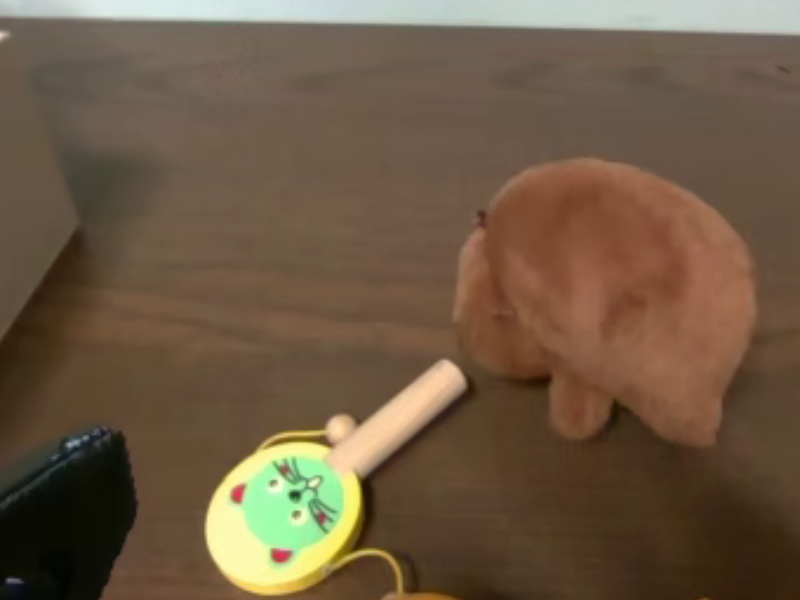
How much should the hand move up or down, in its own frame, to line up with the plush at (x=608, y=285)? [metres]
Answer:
0.051 metres down.
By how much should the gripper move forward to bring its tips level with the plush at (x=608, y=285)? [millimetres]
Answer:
143 millimetres.
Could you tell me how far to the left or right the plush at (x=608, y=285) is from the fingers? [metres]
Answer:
0.039 metres to the right.
